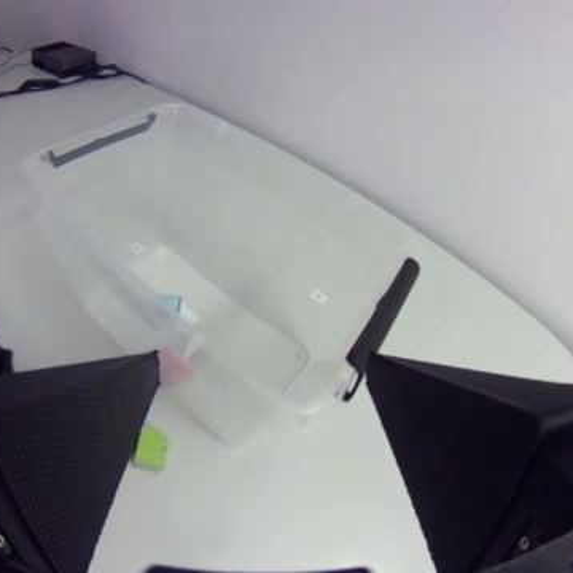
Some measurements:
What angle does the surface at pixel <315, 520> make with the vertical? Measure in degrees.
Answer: About 90°.
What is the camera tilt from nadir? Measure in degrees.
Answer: About 43°.
